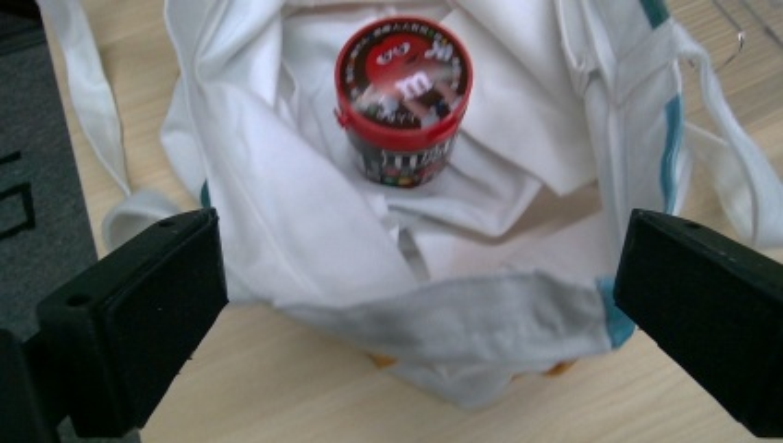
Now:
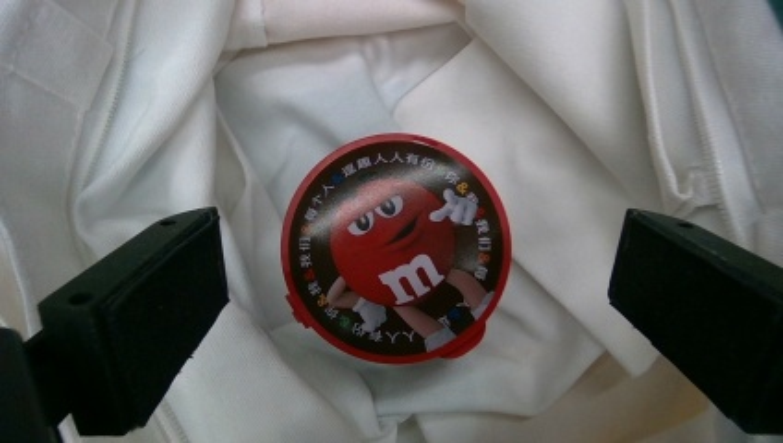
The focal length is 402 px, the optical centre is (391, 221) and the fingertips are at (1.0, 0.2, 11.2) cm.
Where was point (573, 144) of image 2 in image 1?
[520, 73]
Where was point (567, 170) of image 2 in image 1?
[518, 91]
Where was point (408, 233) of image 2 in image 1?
[412, 61]
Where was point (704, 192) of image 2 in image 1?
[591, 63]
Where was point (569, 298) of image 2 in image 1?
[518, 157]
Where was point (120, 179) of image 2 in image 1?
[223, 56]
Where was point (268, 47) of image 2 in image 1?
[314, 8]
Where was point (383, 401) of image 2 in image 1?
[392, 198]
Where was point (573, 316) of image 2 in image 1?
[521, 169]
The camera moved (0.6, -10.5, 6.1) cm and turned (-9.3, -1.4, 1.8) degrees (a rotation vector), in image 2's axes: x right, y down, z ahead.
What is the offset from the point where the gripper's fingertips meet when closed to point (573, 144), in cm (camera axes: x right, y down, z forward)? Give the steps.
In image 1: (520, 73)
Lens distortion: small
With the camera's turn undone = (520, 73) rotated by (9.3, 1.4, -1.8) degrees = (535, -13)
Parallax in y = -13 - 144 = -157 px
Pixels from centre = -13 - 221 = -234 px
Depth = (focal length · move down - pixels from centre · move ahead) / parallax = (402 · (-10.5) - (-234) · 6.1) / (-157) = (-4221 - (-1427.4)) / (-157) = -2793.6 / (-157) = 17.8 cm
Right of the camera = (x - centre x) · depth / focal length = (573 - 391) · 17.8 / 402 = 8.1 cm
Down from the camera = (y - centre y) · depth / focal length = (144 - 221) · 17.8 / 402 = -3.4 cm
From the fingertips = (right, down, depth) - fingertips = (8.1, -3.4, 17.8) - (1.0, 0.2, 11.2) = (7.1, -3.6, 6.6) cm
Would closing now pinch that exact spot? no
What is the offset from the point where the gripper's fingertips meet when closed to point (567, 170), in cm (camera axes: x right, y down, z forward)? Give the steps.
In image 1: (518, 91)
Lens distortion: small
With the camera's turn undone = (518, 91) rotated by (9.3, 1.4, -1.8) degrees = (533, 8)
Parallax in y = 8 - 170 = -162 px
Pixels from centre = 8 - 221 = -213 px
Depth = (focal length · move down - pixels from centre · move ahead) / parallax = (402 · (-10.5) - (-213) · 6.1) / (-162) = (-4221 - (-1299.3)) / (-162) = -2921.7 / (-162) = 18.0 cm
Right of the camera = (x - centre x) · depth / focal length = (567 - 391) · 18.0 / 402 = 7.9 cm
Down from the camera = (y - centre y) · depth / focal length = (170 - 221) · 18.0 / 402 = -2.3 cm
From the fingertips = (right, down, depth) - fingertips = (7.9, -2.3, 18.0) - (1.0, 0.2, 11.2) = (6.9, -2.5, 6.8) cm
Would closing now pinch that exact spot? no
